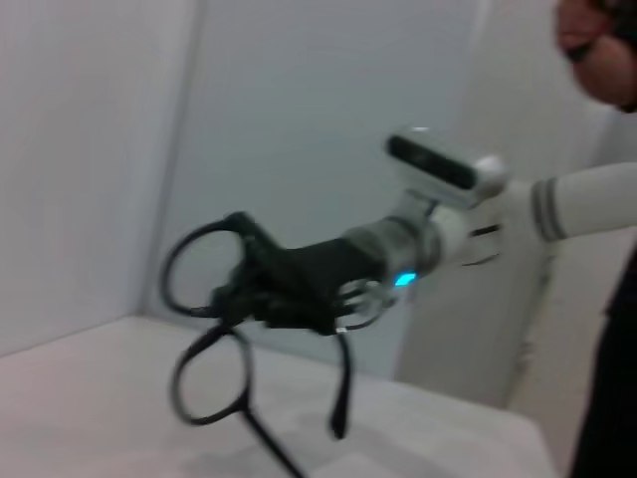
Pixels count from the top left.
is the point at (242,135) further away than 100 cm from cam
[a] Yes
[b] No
b
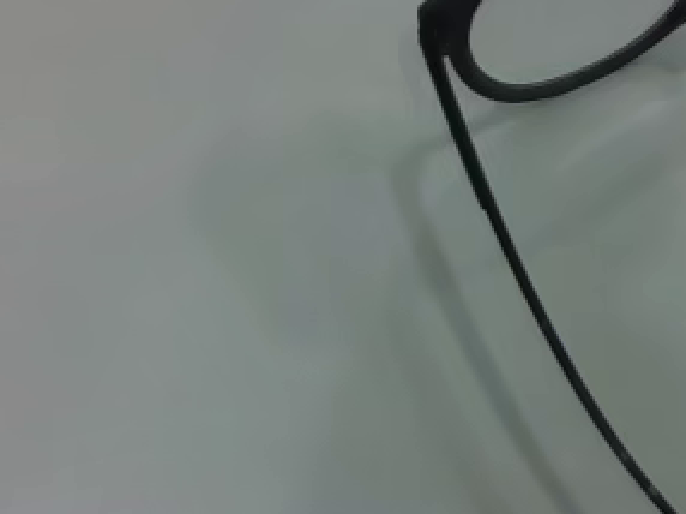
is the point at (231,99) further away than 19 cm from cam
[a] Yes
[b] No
a
